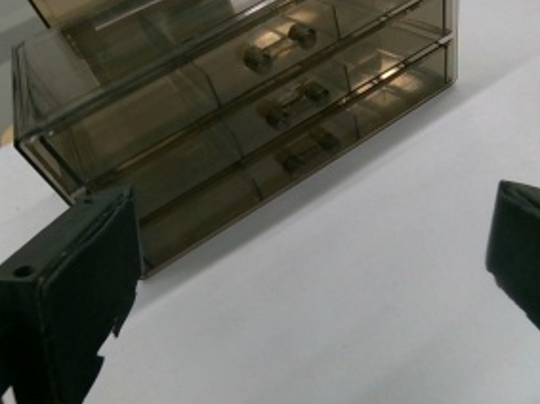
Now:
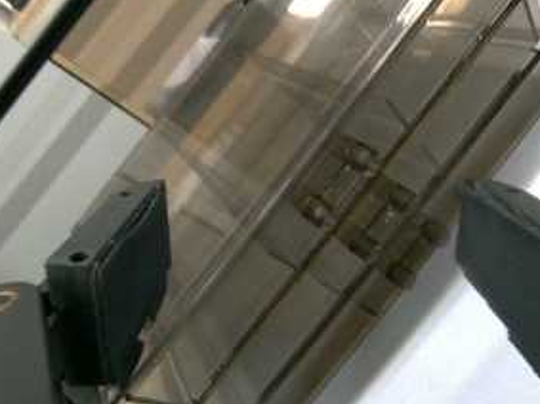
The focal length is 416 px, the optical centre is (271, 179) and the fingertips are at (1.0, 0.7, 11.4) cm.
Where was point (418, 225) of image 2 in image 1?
[317, 137]
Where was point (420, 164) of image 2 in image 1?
[339, 80]
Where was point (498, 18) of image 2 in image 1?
out of view
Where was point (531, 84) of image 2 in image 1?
[427, 71]
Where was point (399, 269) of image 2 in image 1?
[294, 161]
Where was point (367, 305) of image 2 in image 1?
[258, 188]
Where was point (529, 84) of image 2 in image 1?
[427, 69]
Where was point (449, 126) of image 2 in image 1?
[366, 63]
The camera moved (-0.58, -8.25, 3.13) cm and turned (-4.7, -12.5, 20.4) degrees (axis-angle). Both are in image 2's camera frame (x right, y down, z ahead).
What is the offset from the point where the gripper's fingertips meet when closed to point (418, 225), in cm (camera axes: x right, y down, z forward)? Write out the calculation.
Match in image 1: (317, 137)
Lens distortion: small
Without the rotation = (317, 137) rotated by (4.7, 12.5, -20.4) degrees = (387, 69)
Disparity in y = 69 − 225 = -156 px
Pixels from centre = 69 − 179 = -110 px
Depth = (focal length × move down − pixels from centre × move ahead) / disparity = (416 × (-8.25) − (-110) × 3.13) / (-156) = (-3432 − (-344.3)) / (-156) = -3087.7 / (-156) = 19.8 cm
Right of the camera = (x − centre x) × depth / focal length = (418 − 271) × 19.8 / 416 = 7.0 cm
Down from the camera = (y − centre y) × depth / focal length = (225 − 179) × 19.8 / 416 = 2.2 cm
Offset = (right, down, depth) − fingertips = (7.0, 2.2, 19.8) − (1.0, 0.7, 11.4) = (6.0, 1.5, 8.4) cm
If I closed now, would that point be between the fingertips? no
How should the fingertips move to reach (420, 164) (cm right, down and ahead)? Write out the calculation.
Match in image 1: (339, 80)
Lens distortion: small
Without the rotation = (339, 80) rotated by (4.7, 12.5, -20.4) degrees = (389, 2)
Disparity in y = 2 − 164 = -162 px
Pixels from centre = 2 − 179 = -177 px
Depth = (focal length × move down − pixels from centre × move ahead) / disparity = (416 × (-8.25) − (-177) × 3.13) / (-162) = (-3432 − (-554.01)) / (-162) = -2877.99 / (-162) = 17.8 cm
Right of the camera = (x − centre x) × depth / focal length = (420 − 271) × 17.8 / 416 = 6.4 cm
Down from the camera = (y − centre y) × depth / focal length = (164 − 179) × 17.8 / 416 = -0.6 cm
Offset = (right, down, depth) − fingertips = (6.4, -0.6, 17.8) − (1.0, 0.7, 11.4) = (5.4, -1.3, 6.4) cm
If I closed now, would that point be between the fingertips? no
